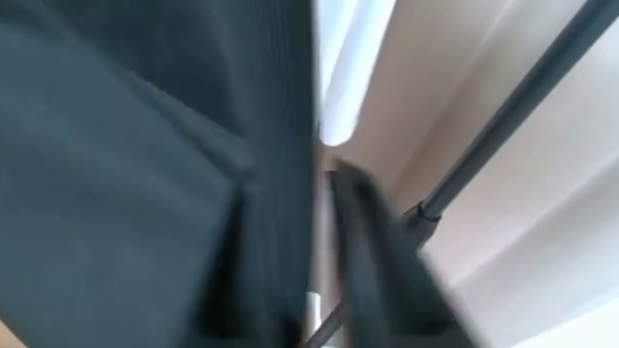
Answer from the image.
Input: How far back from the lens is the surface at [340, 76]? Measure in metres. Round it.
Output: 0.67 metres
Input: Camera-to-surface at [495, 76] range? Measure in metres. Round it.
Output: 0.70 metres
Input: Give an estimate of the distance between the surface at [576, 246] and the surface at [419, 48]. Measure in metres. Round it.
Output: 0.35 metres
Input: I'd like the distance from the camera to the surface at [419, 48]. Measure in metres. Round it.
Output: 0.75 metres
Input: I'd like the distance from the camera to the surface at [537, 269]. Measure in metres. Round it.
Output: 0.78 metres
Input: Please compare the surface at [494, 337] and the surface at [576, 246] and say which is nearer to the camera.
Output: the surface at [576, 246]
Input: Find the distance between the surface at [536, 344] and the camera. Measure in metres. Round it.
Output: 0.83 metres
